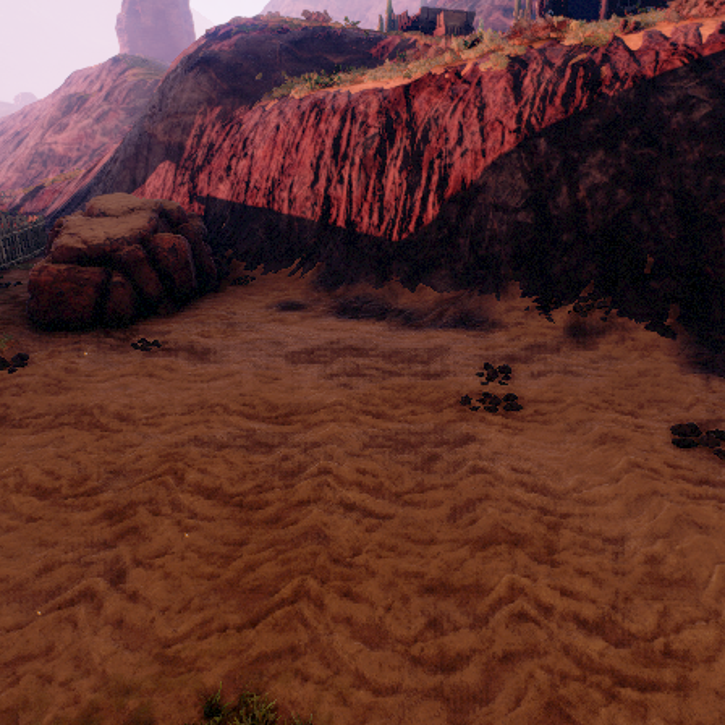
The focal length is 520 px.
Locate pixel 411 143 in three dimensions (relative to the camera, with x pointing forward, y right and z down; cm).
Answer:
(1145, 114, -501)

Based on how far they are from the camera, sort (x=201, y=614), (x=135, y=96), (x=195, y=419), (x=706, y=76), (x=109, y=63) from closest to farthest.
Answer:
(x=201, y=614) → (x=195, y=419) → (x=706, y=76) → (x=135, y=96) → (x=109, y=63)

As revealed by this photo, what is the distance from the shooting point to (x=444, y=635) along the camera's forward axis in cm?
317

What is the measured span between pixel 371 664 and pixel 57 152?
53.4m

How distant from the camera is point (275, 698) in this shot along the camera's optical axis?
112 inches

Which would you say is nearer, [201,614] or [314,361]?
[201,614]

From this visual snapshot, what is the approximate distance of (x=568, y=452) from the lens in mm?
4914

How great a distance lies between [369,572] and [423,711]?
99 centimetres

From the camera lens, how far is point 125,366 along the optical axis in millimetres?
7441

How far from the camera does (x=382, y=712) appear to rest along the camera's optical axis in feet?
9.05

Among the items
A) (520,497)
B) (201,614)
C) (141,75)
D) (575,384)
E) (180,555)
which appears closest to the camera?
(201,614)

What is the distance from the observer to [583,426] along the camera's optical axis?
17.9ft

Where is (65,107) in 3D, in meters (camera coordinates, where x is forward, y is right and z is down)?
(48.76, -27.90, -24.18)

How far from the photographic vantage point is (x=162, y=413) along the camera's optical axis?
6.02 m

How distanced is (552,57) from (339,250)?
642cm

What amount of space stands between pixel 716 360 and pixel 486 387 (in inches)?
132

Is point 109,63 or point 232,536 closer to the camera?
point 232,536

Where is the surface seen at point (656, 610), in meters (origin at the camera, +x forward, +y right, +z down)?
(3.21, 1.82, 1.52)

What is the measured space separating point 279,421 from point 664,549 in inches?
147

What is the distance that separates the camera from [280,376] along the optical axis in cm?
691

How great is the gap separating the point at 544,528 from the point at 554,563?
13.5 inches

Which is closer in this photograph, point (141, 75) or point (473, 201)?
point (473, 201)

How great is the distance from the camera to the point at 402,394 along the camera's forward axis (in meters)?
6.28
